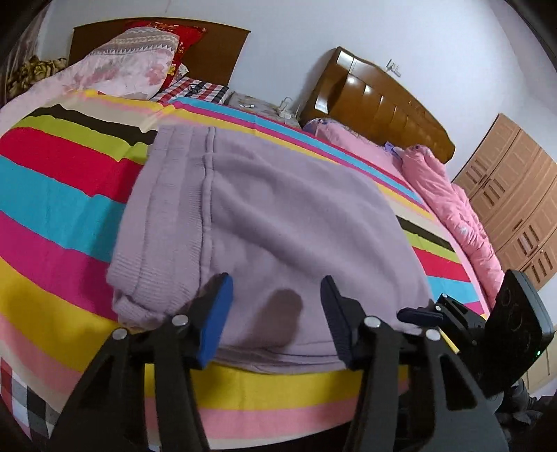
Compute the depth of the lilac pants seen at (272, 223) in camera coordinates. Measure in cm. Round it. Answer in a sentence.
It's about 14 centimeters away.
I'd like the distance from the camera to the wooden headboard seen at (376, 104). Measure in cm. Round it. Tell me briefly.
Close to 136 centimeters.
Which would the camera see as farther away: the pink duvet seen at (449, 209) or pixel (198, 384)? Answer in a sentence.
It would be the pink duvet seen at (449, 209).
Tell me the distance from the camera to pixel (328, 235). Measure in cm. Round it. Tell me briefly.
17 centimeters.
farther from camera: pixel (320, 271) than pixel (317, 104)? (Y/N)
N.
what is distance of pixel (200, 349) to the camera
Measure in cm. Round it. Tell me briefly.
About 6 centimeters from the camera.
